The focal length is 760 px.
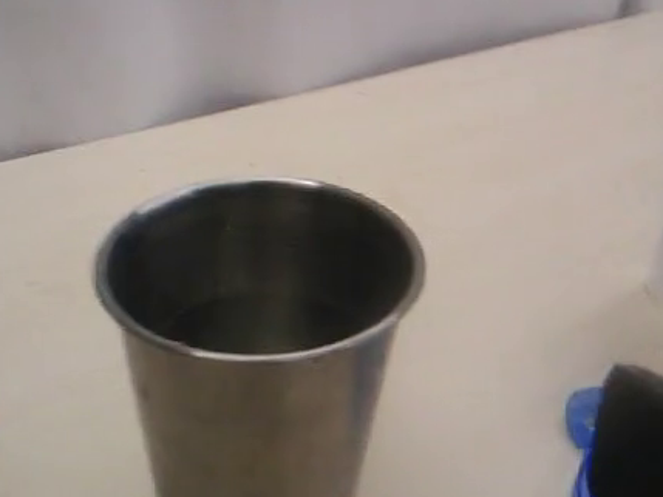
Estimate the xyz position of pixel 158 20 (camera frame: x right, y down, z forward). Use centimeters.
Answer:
(-11.9, -15.6, 51.8)

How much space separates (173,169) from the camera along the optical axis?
0.493m

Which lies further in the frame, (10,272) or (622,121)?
(622,121)

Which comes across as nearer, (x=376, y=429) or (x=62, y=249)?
(x=376, y=429)

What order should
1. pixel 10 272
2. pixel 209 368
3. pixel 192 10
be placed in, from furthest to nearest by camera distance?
pixel 192 10, pixel 10 272, pixel 209 368

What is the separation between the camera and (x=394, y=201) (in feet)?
1.547

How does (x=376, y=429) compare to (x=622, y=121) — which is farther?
(x=622, y=121)

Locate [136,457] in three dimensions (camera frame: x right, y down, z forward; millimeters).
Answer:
(-75, 80, 291)

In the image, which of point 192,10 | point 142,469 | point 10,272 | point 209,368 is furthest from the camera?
point 192,10

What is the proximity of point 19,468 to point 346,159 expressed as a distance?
0.988 feet

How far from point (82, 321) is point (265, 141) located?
0.221m

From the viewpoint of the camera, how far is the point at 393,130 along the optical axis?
560 mm

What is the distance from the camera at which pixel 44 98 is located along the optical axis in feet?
1.627

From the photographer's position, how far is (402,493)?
0.931ft

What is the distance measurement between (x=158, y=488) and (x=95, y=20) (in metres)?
0.362

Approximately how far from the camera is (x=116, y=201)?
0.454m

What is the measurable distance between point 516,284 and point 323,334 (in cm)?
18.3

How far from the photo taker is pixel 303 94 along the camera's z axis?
610 millimetres

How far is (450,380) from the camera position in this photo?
0.336 m

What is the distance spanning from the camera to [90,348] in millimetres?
342

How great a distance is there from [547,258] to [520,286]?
0.035 metres

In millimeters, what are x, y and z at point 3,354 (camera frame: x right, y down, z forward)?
(-146, 47, 336)

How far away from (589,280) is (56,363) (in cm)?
27.0
